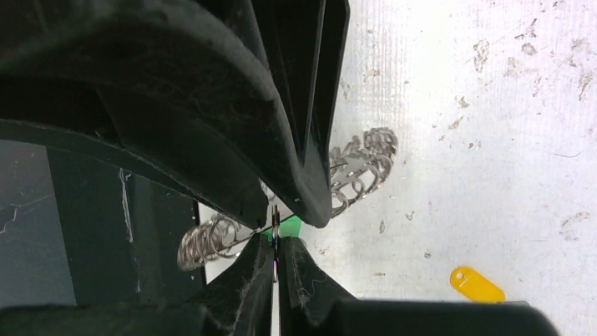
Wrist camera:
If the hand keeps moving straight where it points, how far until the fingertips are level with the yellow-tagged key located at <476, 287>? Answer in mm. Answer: 52 millimeters in the pointing direction.
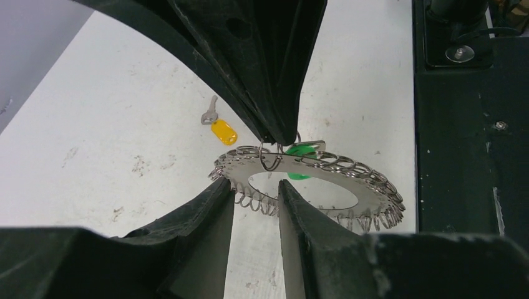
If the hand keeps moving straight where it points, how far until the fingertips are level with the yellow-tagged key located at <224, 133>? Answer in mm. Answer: 171 millimeters in the pointing direction.
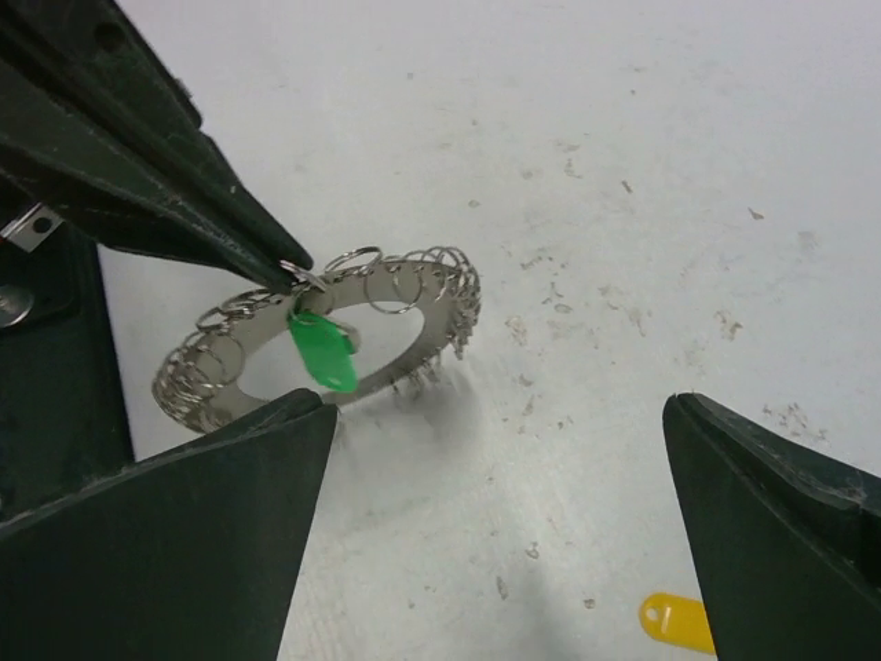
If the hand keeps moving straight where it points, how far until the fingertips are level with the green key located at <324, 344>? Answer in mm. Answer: 56 millimeters in the pointing direction.
